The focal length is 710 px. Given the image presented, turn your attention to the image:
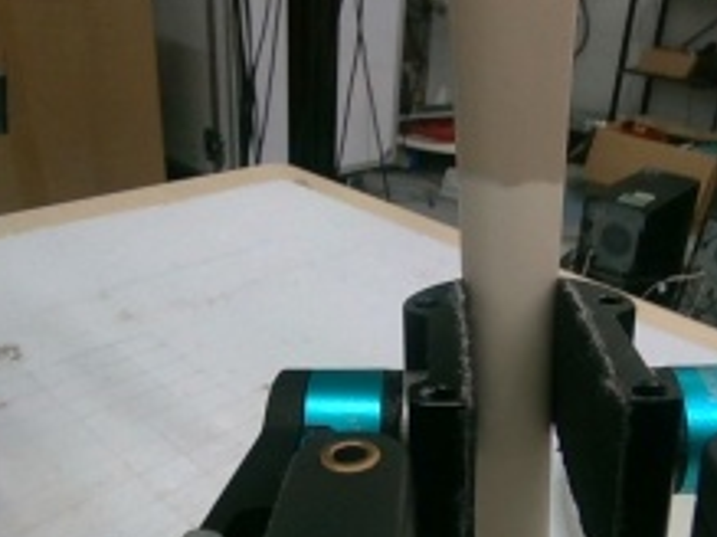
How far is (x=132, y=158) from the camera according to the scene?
2.077m

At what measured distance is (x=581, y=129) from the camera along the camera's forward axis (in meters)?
3.254

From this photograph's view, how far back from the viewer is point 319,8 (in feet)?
4.913

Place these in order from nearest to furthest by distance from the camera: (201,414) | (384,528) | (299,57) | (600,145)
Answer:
(384,528) → (201,414) → (299,57) → (600,145)

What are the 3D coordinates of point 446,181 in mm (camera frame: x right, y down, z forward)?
(368, -352, 2919)

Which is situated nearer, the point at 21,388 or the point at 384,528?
the point at 384,528

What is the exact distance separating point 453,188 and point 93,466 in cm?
260.5

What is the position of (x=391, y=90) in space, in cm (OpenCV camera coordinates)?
(13.0, -65.7, 268.5)

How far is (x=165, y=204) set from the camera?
67.4cm

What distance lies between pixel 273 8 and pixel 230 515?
159.0 cm

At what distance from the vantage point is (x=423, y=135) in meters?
3.045

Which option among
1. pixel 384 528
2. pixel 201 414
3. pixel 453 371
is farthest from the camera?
pixel 201 414

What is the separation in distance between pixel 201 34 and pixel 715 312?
1.679 metres

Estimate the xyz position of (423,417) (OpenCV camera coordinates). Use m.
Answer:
(0.007, 0.016, 0.074)

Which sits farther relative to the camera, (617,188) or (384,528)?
(617,188)

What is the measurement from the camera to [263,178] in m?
0.804

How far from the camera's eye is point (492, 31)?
0.081 m

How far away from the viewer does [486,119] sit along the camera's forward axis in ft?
0.273

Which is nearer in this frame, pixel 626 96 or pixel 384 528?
pixel 384 528

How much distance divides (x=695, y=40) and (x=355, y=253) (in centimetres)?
301.9

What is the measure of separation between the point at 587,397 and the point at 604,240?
173.7 centimetres

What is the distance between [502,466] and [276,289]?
426 mm

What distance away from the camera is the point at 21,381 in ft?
1.340
